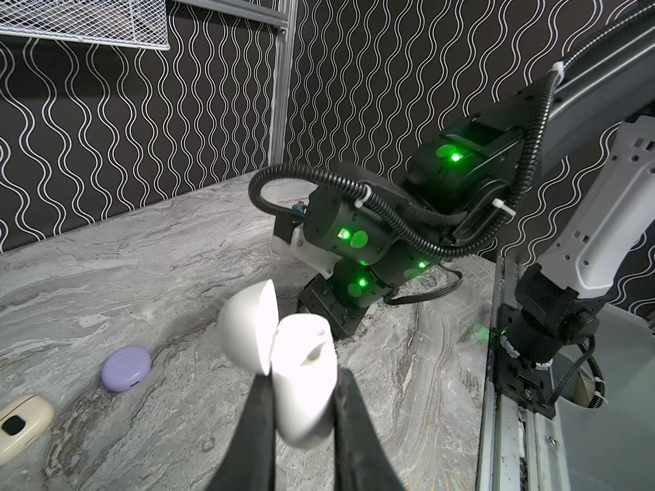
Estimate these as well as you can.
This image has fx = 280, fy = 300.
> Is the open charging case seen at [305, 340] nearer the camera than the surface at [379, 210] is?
yes
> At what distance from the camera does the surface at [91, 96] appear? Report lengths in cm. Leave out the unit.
46.5
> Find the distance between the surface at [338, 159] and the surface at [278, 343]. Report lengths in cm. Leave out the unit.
82.1
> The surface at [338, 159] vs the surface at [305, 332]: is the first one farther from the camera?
yes
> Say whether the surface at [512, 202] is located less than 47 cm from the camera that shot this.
yes
